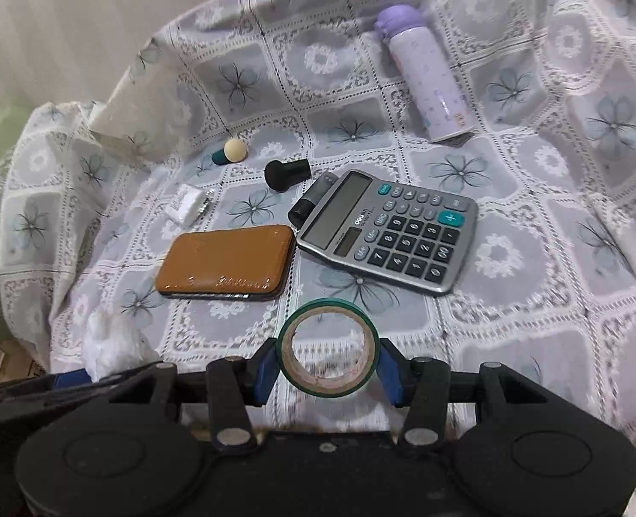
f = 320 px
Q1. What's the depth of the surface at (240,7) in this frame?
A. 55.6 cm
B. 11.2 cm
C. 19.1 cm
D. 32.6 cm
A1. D.

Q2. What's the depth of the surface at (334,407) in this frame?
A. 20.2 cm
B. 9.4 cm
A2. A.

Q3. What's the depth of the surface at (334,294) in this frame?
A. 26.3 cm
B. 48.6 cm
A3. A.

